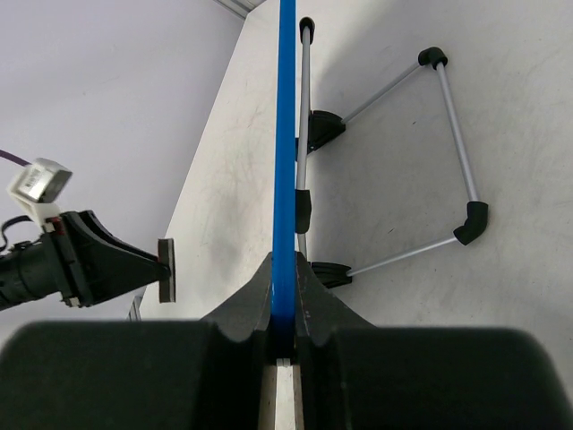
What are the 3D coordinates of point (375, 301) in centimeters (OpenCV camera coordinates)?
(6.2, 5.7, 24.4)

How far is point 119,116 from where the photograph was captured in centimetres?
73.0

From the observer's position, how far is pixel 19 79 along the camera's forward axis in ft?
2.098

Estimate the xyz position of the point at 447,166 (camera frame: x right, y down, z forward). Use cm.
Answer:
(10.4, -3.5, 22.7)

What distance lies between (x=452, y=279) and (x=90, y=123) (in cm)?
74.8

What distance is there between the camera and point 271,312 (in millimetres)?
87

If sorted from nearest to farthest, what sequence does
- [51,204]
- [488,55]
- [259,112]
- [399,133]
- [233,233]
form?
[488,55]
[399,133]
[51,204]
[233,233]
[259,112]

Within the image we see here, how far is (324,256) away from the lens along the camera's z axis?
1.000 ft

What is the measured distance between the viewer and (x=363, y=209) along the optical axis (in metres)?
0.281

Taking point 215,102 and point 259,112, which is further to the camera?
point 215,102

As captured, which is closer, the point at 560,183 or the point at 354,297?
the point at 560,183

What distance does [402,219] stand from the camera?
0.802 ft

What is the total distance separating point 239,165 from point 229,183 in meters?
0.033

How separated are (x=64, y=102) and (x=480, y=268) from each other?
775 millimetres

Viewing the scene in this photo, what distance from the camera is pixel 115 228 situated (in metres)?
0.781

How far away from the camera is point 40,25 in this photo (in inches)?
24.96

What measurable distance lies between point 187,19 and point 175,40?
0.052 metres
